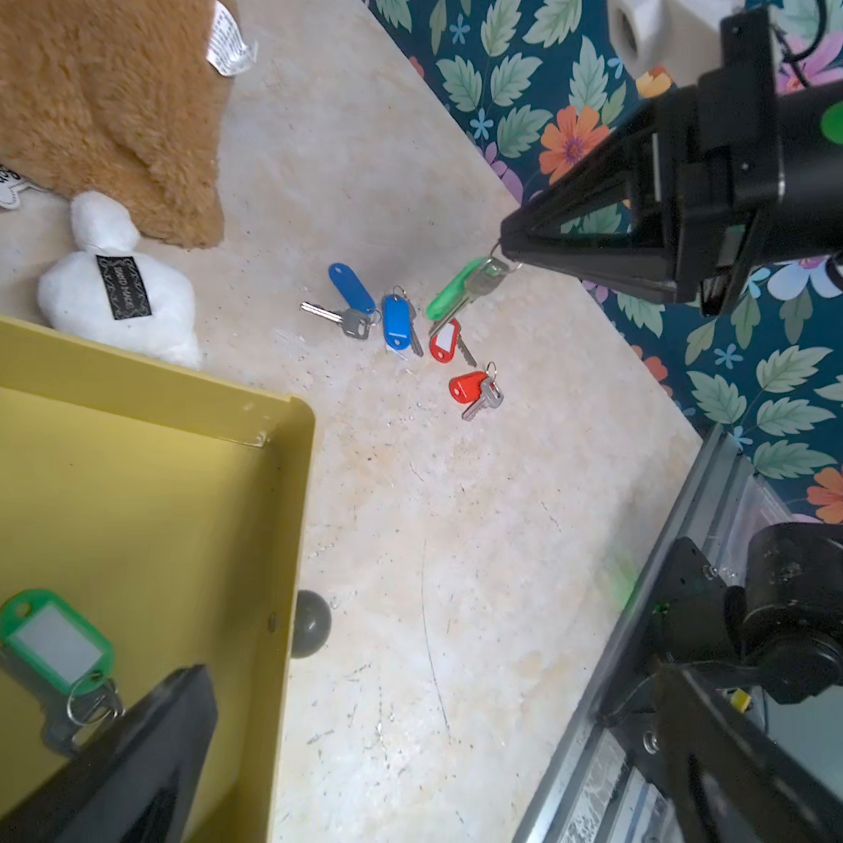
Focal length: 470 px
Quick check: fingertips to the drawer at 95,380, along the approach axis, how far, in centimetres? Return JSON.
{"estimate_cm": 14.3}
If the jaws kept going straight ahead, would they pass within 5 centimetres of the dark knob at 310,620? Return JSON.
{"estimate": false}
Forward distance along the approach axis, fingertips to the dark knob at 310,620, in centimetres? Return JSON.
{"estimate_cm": 9.5}
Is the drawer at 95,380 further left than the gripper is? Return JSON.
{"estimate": true}
